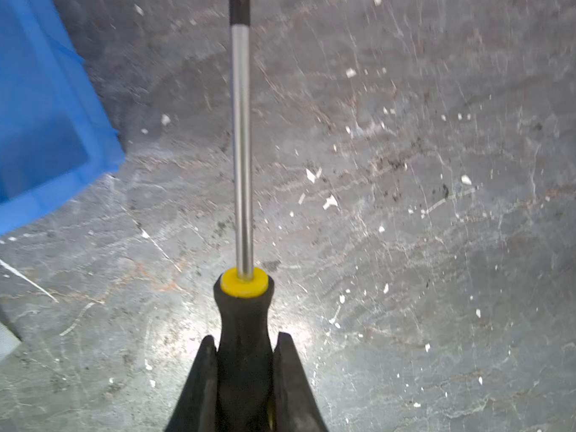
Q1. Work out how far the spot at <338, 412> is from the camera's viewpoint. A rough figure will do.
A1. 24 cm.

Q2. How far is the spot at <338, 412> to the spot at <255, 56>? A rough figure will do.
A2. Around 26 cm.

Q3. Any idea how far the spot at <217, 111> is from the spot at <331, 313>? A rough figure will do.
A3. Somewhere around 17 cm.

